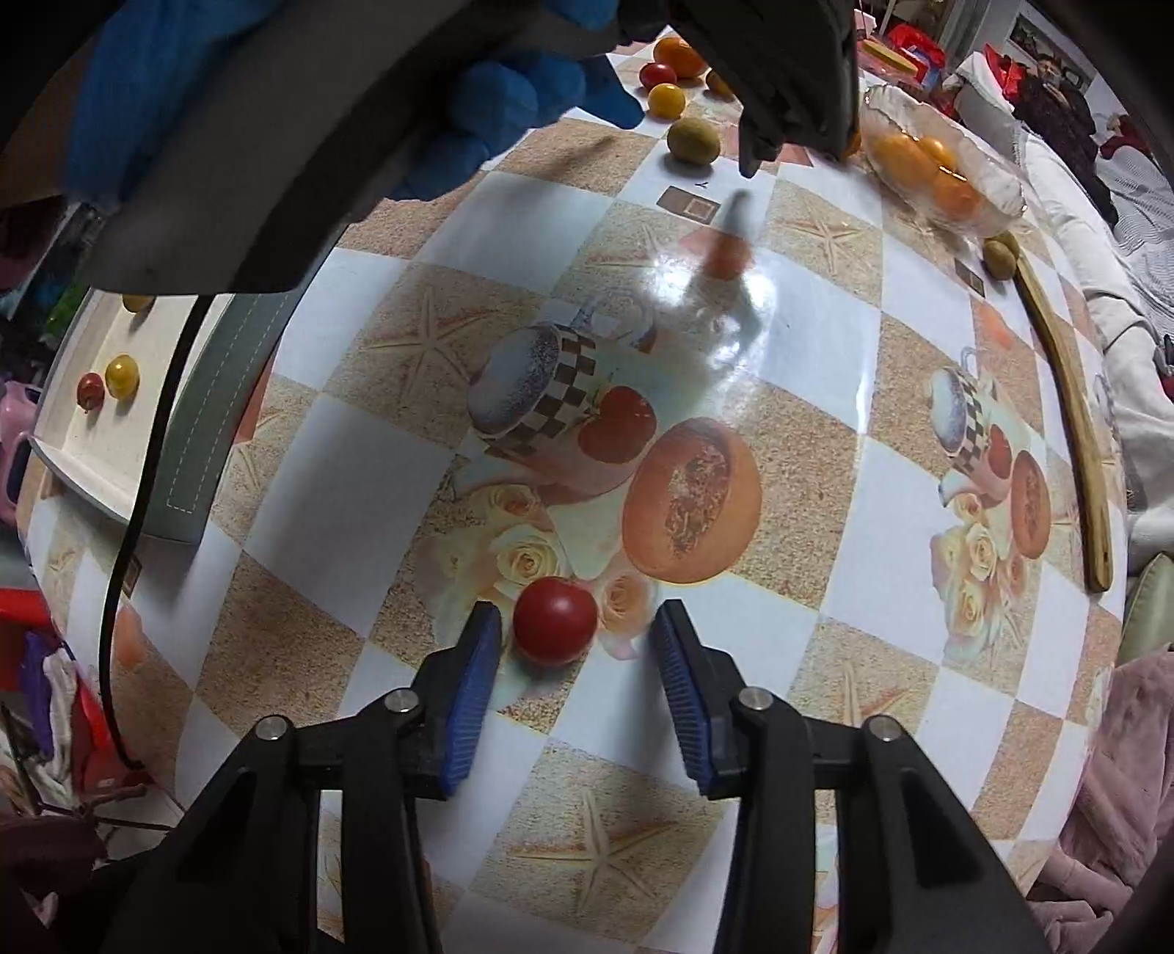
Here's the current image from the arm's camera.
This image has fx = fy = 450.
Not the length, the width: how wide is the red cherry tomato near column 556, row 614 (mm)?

approximately 21mm

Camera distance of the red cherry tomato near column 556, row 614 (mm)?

approximately 110mm

